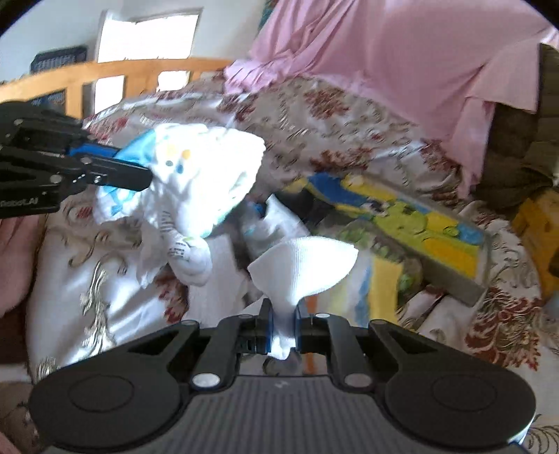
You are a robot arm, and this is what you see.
<question>Quick one: depth of pixel (426, 137)? A rough figure will do.</question>
<answer>0.63m.</answer>
<question>What depth does the camera see pixel (287, 108) at? A rough figure will do.</question>
<answer>0.66m.</answer>
<question>If I'm looking through this camera, how far away is pixel (390, 71)? A rough figure will do.</question>
<answer>0.81m.</answer>
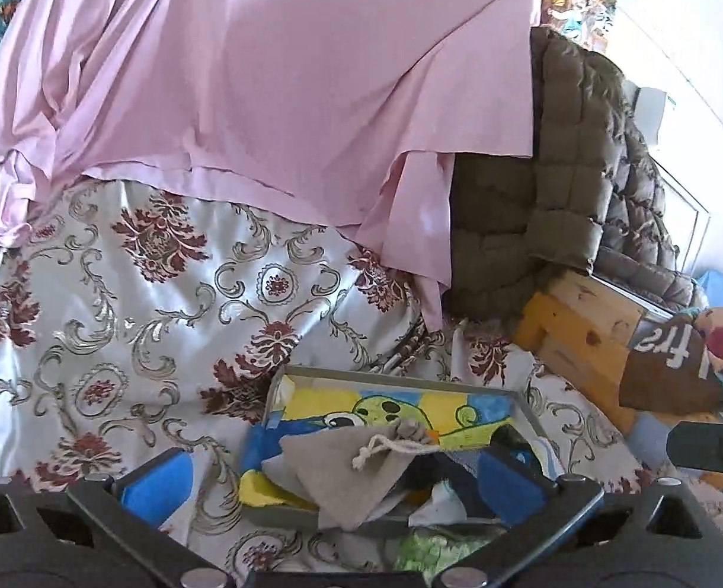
<question>Quick one: depth of pixel (651, 149)? A rough figure will do.</question>
<answer>1.34m.</answer>
<question>What depth does the camera see pixel (621, 502) at? A rough figure will do.</question>
<answer>0.08m.</answer>
<question>If I'm looking through this camera, how far away is pixel (85, 496)? A rough figure will do.</question>
<answer>0.07m.</answer>
